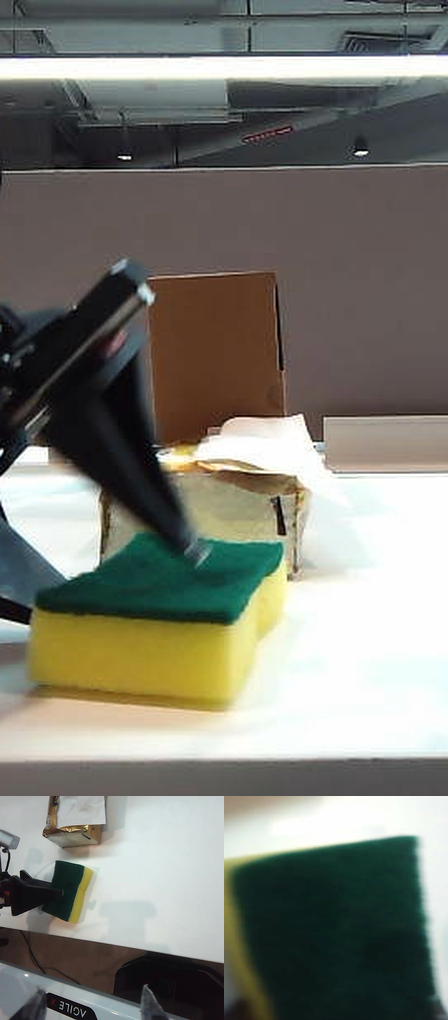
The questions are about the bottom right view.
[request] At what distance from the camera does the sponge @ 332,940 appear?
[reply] The estimated depth of the sponge @ 332,940 from the camera is 99 mm.
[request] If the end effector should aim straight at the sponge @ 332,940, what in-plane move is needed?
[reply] To line the gripper up with the sponge @ 332,940, it should move 1 mm left and 16 mm up.
